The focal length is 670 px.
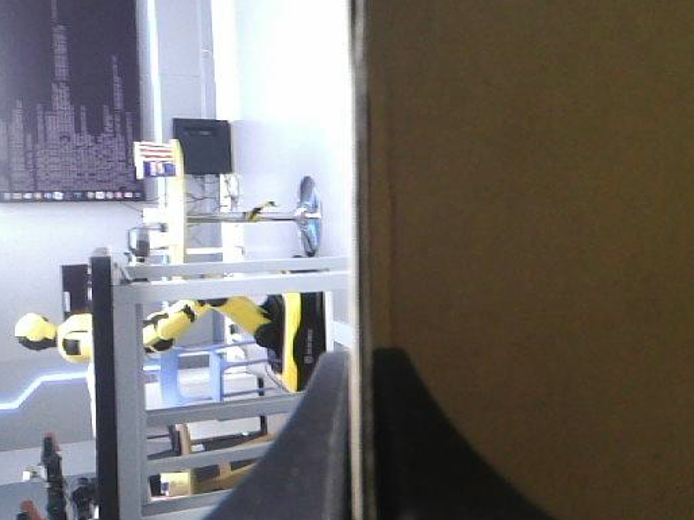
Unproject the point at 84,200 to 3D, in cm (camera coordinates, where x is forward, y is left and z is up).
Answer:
(481.5, 187.6, 42.9)

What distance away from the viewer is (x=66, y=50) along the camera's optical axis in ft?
15.190

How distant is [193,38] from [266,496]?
17.044ft

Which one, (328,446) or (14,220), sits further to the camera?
(14,220)

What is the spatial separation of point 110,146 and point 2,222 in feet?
2.899

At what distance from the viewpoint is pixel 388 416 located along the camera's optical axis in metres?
0.094

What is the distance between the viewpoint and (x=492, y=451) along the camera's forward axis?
15.6cm

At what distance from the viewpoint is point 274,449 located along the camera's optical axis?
0.284 ft

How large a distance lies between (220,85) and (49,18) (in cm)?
121.3

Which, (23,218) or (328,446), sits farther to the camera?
(23,218)

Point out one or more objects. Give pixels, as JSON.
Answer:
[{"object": "board", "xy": [579, 137]}]

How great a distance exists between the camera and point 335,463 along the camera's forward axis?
0.082 metres

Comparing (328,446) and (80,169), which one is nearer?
(328,446)

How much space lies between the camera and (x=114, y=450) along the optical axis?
2.206m

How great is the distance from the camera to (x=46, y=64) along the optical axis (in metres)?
4.604

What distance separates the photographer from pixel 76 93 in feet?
15.364

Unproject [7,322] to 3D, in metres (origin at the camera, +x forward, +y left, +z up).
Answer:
(4.772, 2.368, -0.429)

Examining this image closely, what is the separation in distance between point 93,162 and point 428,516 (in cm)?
509.4
